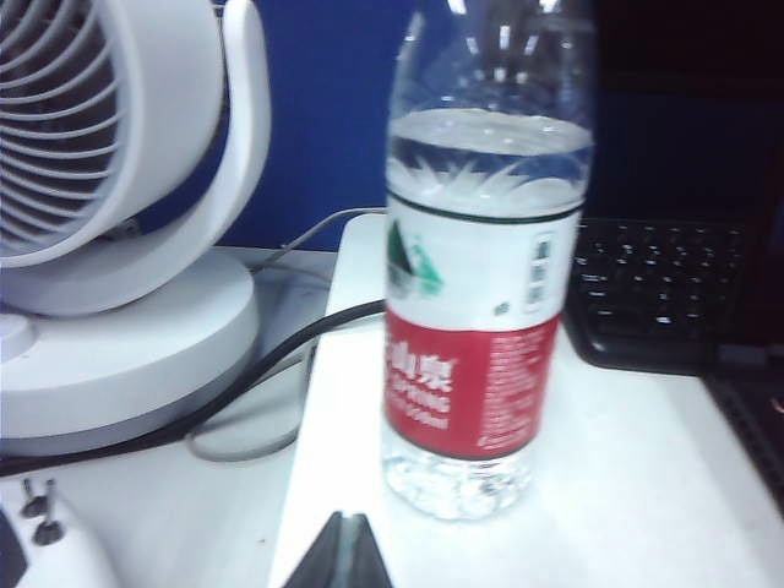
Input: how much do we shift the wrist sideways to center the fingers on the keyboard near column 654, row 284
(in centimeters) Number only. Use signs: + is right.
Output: 16.5
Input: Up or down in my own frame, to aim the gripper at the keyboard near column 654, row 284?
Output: down
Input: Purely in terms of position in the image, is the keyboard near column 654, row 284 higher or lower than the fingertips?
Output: higher
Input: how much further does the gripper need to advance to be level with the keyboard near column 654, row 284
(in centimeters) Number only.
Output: 24.7
